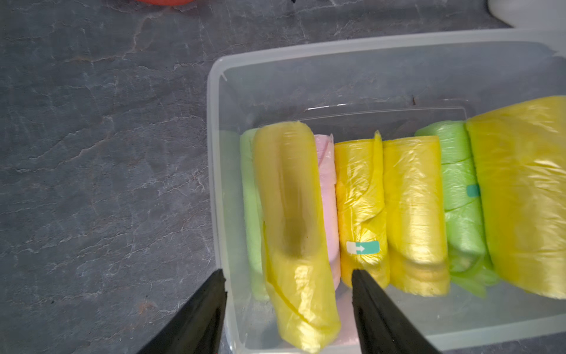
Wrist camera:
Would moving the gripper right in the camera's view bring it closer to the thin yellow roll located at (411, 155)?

Yes

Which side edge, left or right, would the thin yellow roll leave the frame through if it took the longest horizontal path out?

Left

